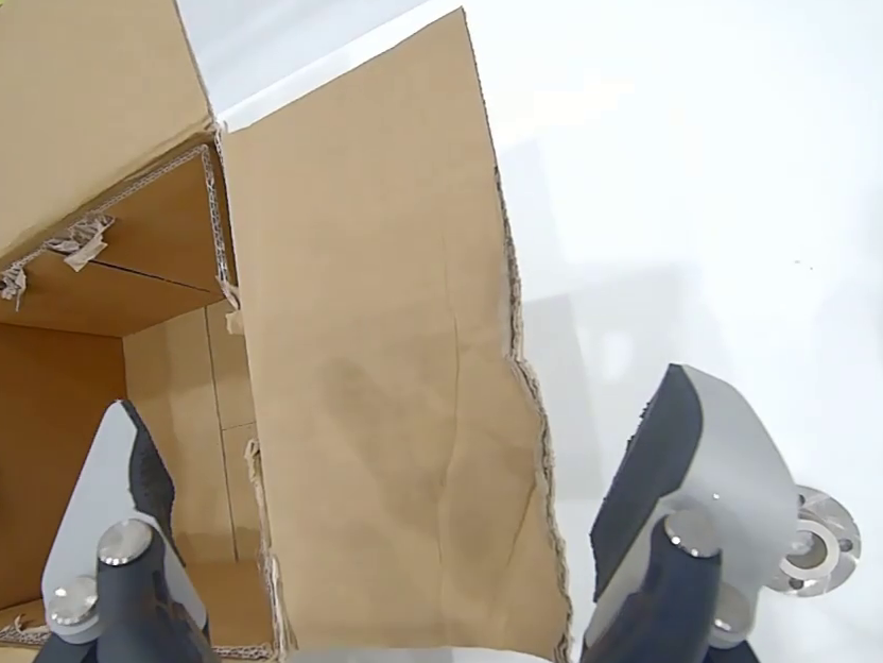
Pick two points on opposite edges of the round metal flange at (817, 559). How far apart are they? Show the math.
True size ≈ 5.2 cm
Endpoints: (806, 596), (836, 499)
Size in the image = sqrt((836 - 806)^2 + (596 - 499)^2) = 102 px
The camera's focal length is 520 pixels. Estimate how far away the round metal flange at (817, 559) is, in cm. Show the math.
Distance from the camera = focal length * true size / size in the image = 520 * 5.2 / 102 = 26.5 cm
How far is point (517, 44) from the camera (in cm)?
34.4
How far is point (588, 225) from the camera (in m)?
0.319
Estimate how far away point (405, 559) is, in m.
0.185
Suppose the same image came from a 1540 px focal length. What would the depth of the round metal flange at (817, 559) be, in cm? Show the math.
Distance from the camera = focal length * true size / size in the image = 1540 * 5.2 / 102 = 78.5 cm
